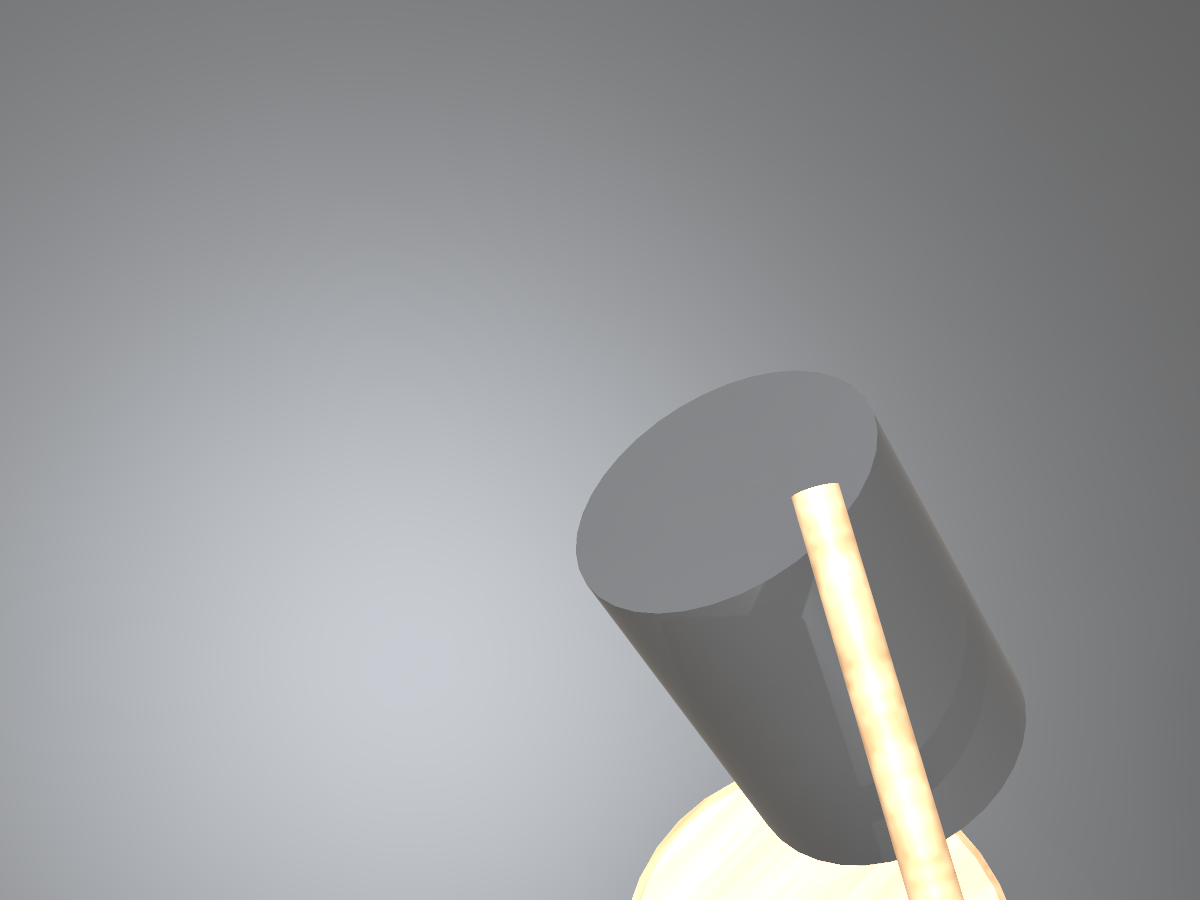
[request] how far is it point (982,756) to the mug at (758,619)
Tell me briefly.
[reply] Just about 3.1 inches.
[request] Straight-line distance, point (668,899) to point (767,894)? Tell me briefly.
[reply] Estimated: 1.3 inches.
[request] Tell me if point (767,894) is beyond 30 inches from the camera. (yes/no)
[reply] No
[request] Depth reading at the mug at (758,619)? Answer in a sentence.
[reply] It's roughly 11.6 inches from the lens.
